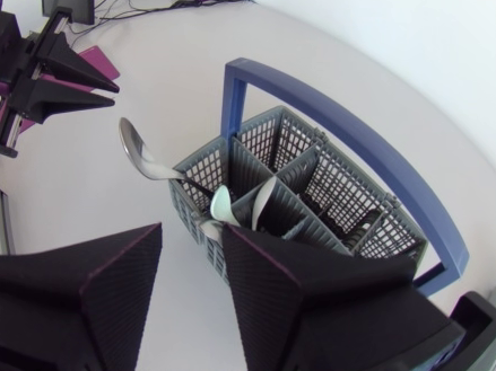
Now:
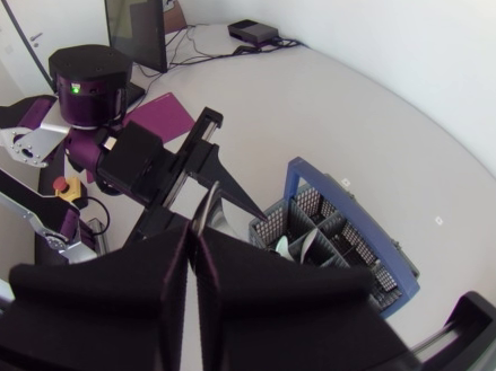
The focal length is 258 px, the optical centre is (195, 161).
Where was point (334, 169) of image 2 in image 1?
hidden
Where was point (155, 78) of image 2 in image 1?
[82, 34]
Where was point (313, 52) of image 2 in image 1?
[260, 7]
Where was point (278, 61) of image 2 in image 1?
[220, 14]
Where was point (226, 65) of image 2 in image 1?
[161, 19]
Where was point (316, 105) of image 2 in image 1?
[262, 52]
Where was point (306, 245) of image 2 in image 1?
[260, 203]
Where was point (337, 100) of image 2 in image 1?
[286, 49]
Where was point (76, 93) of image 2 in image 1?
moved
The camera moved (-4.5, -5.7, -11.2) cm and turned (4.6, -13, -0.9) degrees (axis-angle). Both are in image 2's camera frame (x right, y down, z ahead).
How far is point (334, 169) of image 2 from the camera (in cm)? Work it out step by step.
Match in image 1: hidden, so can't triangulate
Depth ~ 49.1 cm
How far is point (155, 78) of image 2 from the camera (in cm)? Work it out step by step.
Match in image 1: (82, 34)
Lens distortion: too large to triangulate
Depth ~ 100.9 cm
